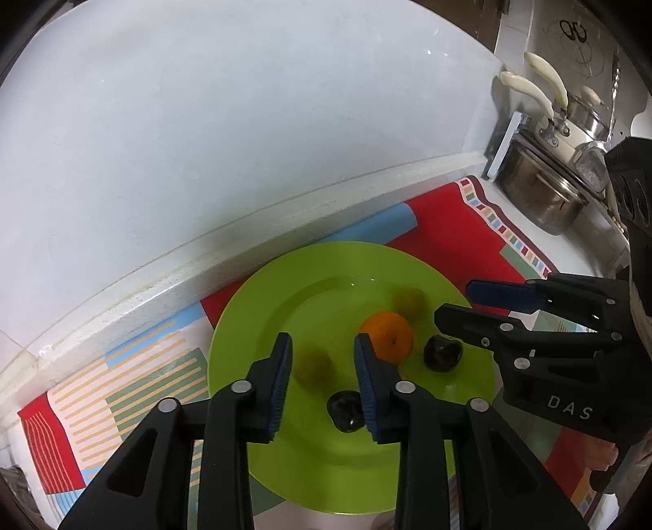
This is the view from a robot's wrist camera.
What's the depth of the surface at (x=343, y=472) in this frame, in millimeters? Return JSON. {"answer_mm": 125}
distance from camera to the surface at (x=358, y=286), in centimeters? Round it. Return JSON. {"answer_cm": 22}
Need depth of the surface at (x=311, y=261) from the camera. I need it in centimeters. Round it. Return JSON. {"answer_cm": 21}
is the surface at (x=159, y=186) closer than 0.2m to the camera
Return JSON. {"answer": true}
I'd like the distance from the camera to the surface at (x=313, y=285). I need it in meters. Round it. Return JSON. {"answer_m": 0.21}
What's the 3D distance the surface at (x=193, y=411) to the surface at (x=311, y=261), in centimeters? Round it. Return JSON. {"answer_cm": 16}
